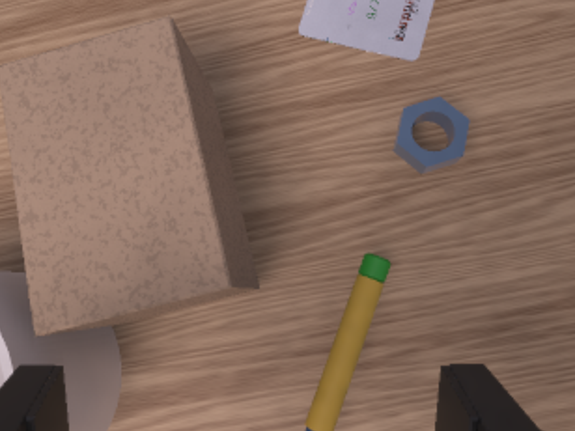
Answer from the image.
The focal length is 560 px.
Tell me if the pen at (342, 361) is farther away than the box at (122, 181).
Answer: Yes
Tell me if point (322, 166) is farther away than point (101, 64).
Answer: Yes
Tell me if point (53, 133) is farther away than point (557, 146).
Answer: No
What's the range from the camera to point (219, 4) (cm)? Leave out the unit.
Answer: 25.1
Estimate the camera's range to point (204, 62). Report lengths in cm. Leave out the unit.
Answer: 24.7
